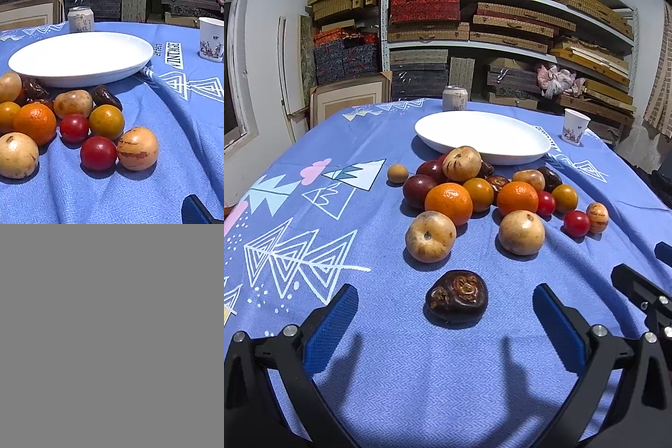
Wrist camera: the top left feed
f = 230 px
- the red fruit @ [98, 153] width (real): 1.3 inches
